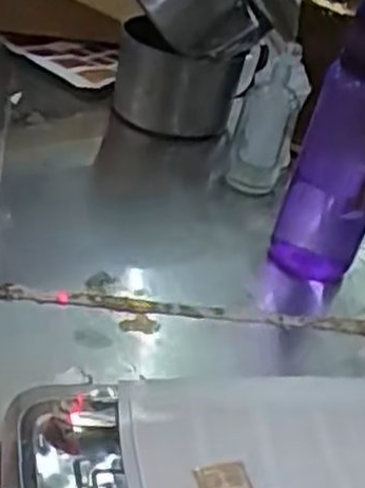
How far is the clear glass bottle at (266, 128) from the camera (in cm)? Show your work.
Edges: (291, 43), (248, 193)
True span ~ 14.6 cm
Apparent span = sqrt((291 - 248)**2 + (193 - 43)**2) = 156 px
Focal length ~ 760 px
Depth = focal length * true span / apparent span = 760 * 14.6 / 156 = 71.1 cm
